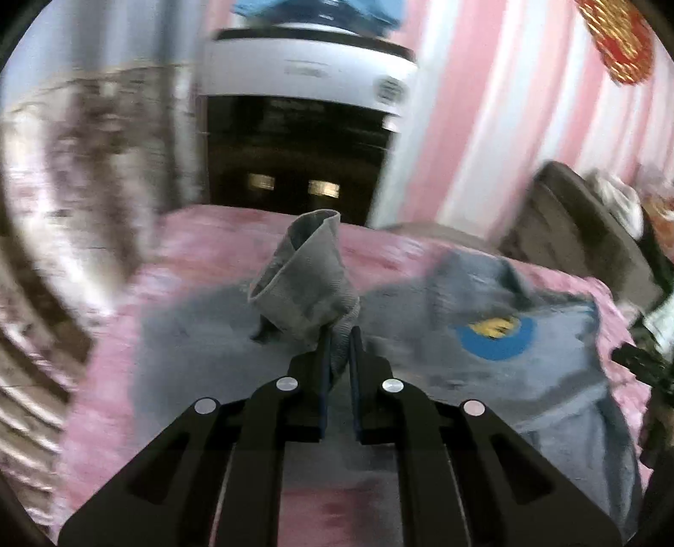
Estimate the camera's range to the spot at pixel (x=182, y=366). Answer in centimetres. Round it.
20
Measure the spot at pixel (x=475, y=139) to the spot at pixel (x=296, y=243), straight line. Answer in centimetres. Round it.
80
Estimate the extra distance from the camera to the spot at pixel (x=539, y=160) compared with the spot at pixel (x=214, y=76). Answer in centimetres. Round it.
37
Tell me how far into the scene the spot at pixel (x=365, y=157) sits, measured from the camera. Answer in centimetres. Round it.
44
